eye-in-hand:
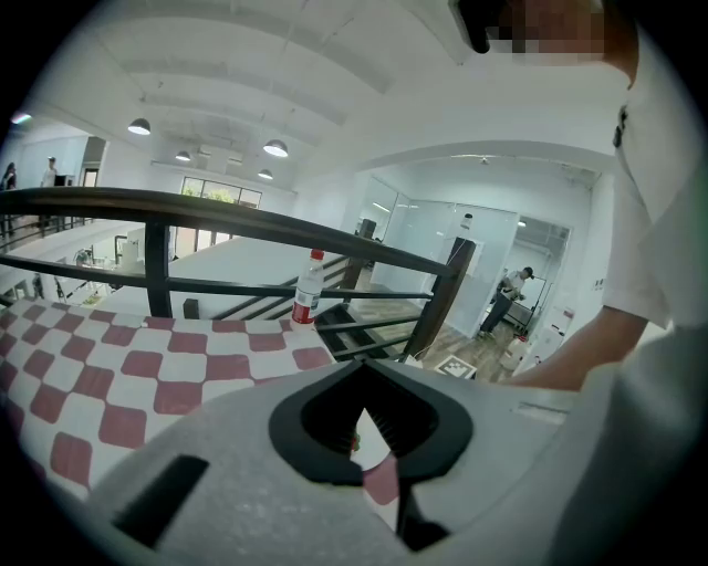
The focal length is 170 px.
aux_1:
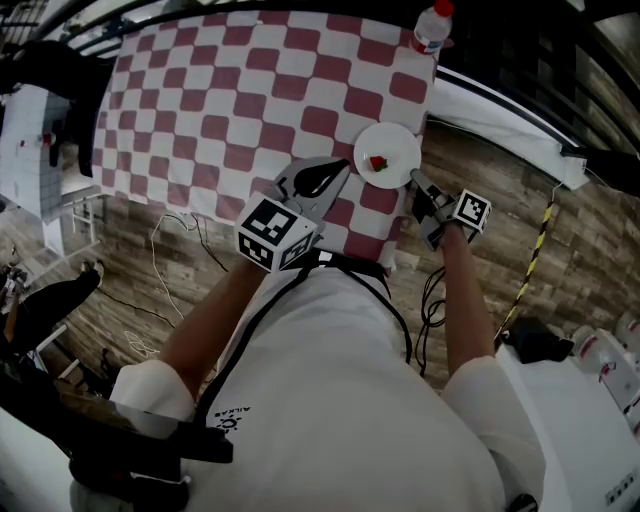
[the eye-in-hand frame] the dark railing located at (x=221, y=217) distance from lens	1.1 ft.
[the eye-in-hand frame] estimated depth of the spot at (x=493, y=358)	7.4 ft.
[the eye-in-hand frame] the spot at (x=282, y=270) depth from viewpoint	6.6 ft.
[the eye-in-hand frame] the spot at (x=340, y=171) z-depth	10.1 ft.
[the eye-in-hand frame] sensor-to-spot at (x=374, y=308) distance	9.7 ft.
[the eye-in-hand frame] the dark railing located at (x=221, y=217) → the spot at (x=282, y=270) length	5.8 ft.
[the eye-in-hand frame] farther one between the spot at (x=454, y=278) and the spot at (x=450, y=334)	The spot at (x=450, y=334).
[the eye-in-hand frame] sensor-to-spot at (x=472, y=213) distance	9.8 ft.
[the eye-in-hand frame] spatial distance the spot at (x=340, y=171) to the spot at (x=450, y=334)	12.6 ft.
